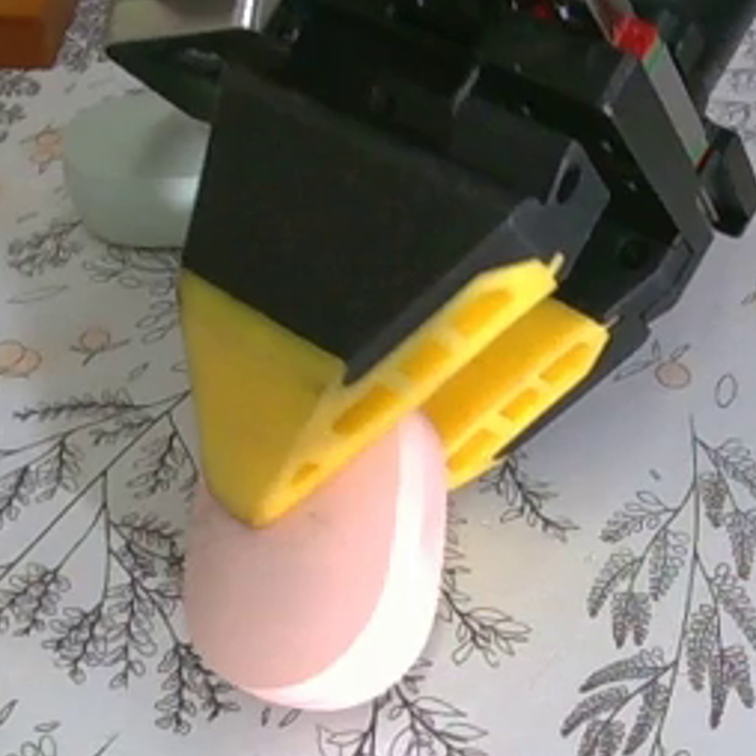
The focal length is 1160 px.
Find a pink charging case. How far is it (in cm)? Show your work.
Position in the image: (316, 590)
Opposite edges: (193, 636), (445, 537)
Span in pixels = √((445 - 193)² + (636 - 537)²) = 271 px
Real span ≈ 4.4 cm
Distance = focal length · real span / span in pixels = 1160 · 4.4 / 271 = 18.8 cm
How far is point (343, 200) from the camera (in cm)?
17.2
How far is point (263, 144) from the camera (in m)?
0.18
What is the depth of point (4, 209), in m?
0.30
